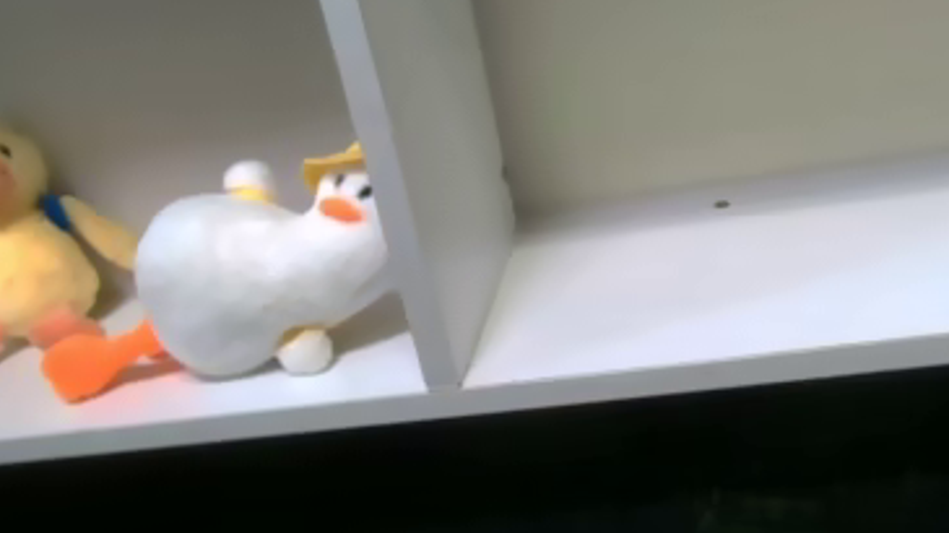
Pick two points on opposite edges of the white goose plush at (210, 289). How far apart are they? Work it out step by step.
Real size: about 7.5 cm
Endpoints: (194, 196), (226, 375)
Size in the image = sqrt((226 - 194)^2 + (375 - 196)^2) = 182 px
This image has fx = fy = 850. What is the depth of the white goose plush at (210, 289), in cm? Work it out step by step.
Distance = focal length * real size / size in the image = 850 * 7.5 / 182 = 35.0 cm
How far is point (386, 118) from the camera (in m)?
0.28
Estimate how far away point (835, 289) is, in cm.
33.8
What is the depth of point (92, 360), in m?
0.38
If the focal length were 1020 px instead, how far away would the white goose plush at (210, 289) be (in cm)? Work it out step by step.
Distance = focal length * real size / size in the image = 1020 * 7.5 / 182 = 42.0 cm
